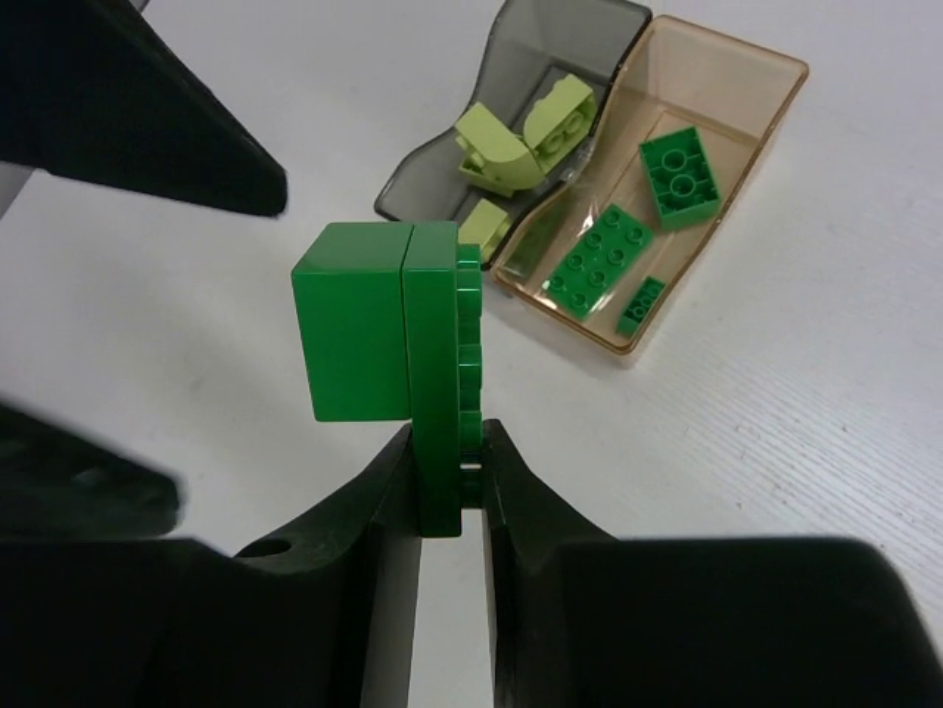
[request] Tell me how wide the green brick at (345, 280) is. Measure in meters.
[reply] 0.019 meters
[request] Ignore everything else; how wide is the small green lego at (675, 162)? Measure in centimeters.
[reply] 3.2 centimeters
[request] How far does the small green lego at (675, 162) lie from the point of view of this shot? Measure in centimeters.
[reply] 32.0 centimeters
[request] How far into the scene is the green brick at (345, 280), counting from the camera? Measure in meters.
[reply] 0.103 meters
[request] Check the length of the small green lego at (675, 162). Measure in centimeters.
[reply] 5.1 centimeters
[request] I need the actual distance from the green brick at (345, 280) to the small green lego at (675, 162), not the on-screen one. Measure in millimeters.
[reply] 272 millimeters
